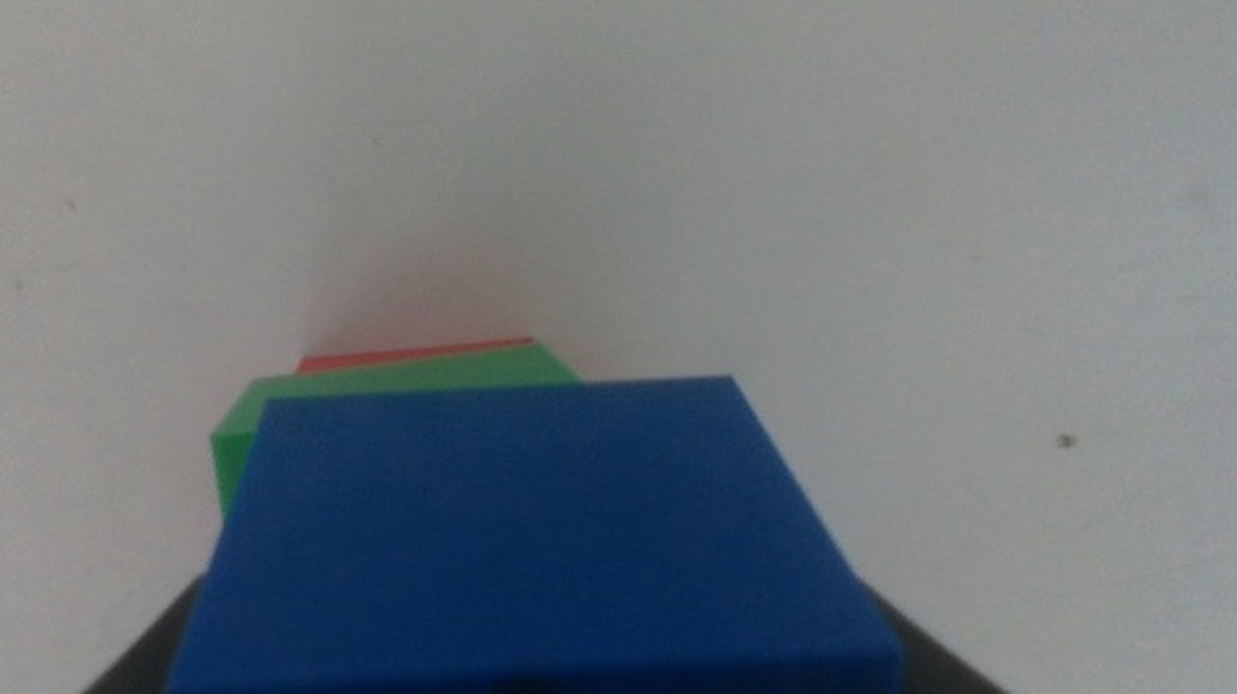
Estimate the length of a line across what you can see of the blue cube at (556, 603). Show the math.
Real span ~ 5.8 cm
Edge pixels: (198, 603), (871, 603)
Span in pixels = 871 - 198 = 673 px
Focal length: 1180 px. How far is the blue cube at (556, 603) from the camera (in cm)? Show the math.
Depth = focal length * real span / span in pixels = 1180 * 5.8 / 673 = 10.2 cm
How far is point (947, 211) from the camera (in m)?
0.256
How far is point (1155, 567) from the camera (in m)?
0.272
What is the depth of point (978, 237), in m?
0.257
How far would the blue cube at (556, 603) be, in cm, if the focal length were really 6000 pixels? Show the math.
Depth = focal length * real span / span in pixels = 6000 * 5.8 / 673 = 51.7 cm
